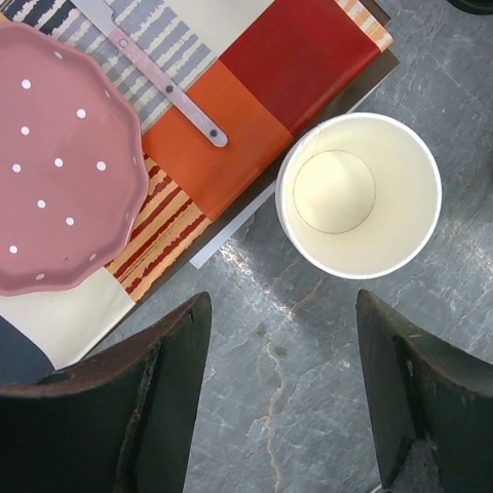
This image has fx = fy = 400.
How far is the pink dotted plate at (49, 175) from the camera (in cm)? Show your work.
Real span ~ 18.4 cm
Edges: (50, 38), (50, 290)
Apparent span = 290 - 38 = 252 px
Distance from the camera = focal length * real span / apparent span = 400 * 18.4 / 252 = 29.2 cm
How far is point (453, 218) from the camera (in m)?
0.339
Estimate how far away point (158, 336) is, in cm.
10.0
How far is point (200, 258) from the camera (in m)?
0.335
